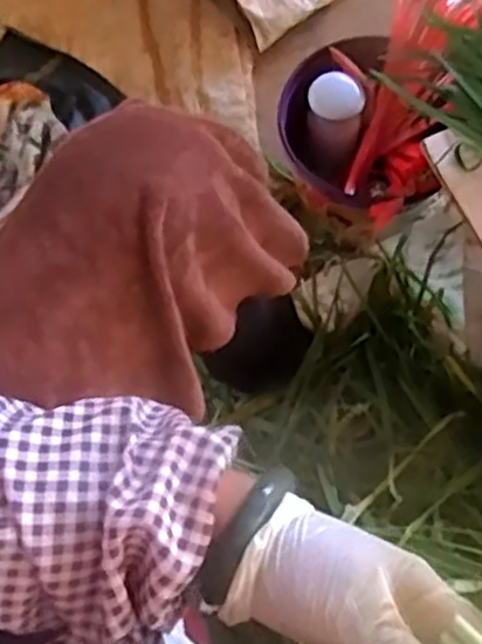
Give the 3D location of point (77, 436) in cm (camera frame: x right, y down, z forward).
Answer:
(-7.7, 5.3, 38.4)

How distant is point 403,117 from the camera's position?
87.9 centimetres

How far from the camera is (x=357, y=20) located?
3.970 feet

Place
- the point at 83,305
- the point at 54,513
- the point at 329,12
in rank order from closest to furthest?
the point at 54,513, the point at 83,305, the point at 329,12

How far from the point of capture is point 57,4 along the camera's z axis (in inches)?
43.91

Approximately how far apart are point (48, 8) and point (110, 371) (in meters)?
0.80

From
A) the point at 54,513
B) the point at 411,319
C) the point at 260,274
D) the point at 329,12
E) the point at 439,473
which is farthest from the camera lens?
the point at 329,12

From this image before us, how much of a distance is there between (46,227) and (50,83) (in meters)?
0.67

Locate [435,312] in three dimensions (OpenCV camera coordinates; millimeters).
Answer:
(231, -12, 914)

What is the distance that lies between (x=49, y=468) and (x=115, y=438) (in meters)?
0.03

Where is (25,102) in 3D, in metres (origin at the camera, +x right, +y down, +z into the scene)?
(-0.275, -0.281, 0.993)

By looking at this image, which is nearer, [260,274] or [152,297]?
[152,297]

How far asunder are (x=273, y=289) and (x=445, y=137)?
24.2 cm

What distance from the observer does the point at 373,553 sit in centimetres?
36.5

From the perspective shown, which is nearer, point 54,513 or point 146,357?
point 54,513

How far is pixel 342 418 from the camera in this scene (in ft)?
2.56

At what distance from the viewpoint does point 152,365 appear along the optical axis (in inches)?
20.41

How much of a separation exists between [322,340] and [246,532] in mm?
477

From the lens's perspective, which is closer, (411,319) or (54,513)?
(54,513)

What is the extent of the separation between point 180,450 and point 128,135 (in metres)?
0.20

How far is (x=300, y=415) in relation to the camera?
2.583 ft

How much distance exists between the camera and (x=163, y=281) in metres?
0.49

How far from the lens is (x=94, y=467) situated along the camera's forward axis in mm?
379
